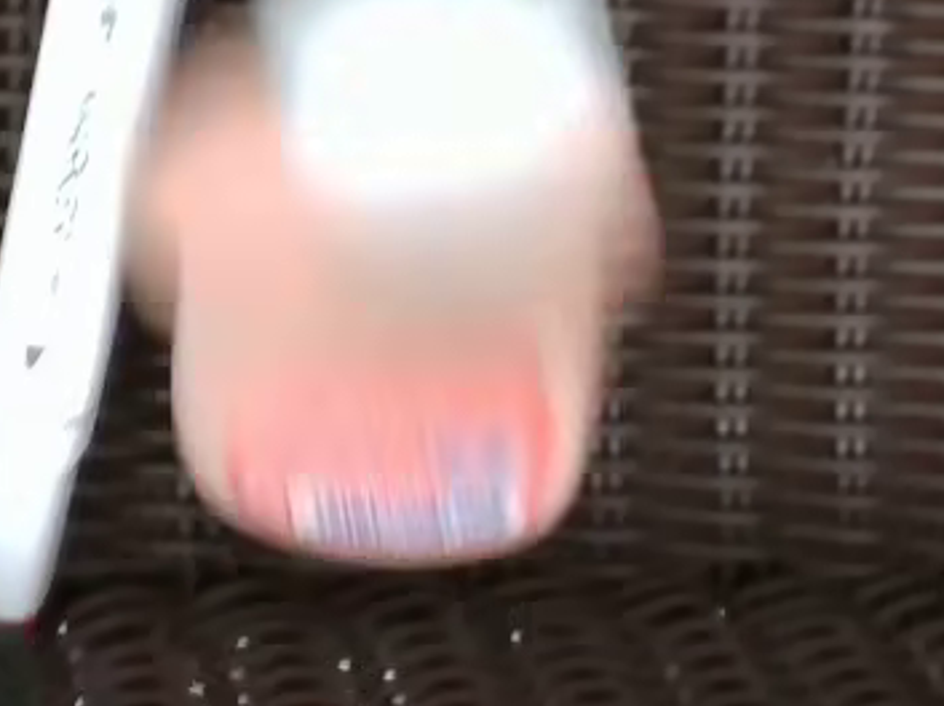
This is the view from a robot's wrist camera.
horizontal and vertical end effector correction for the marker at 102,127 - left: 5 cm; up: 1 cm
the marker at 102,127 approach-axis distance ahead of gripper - 11 cm
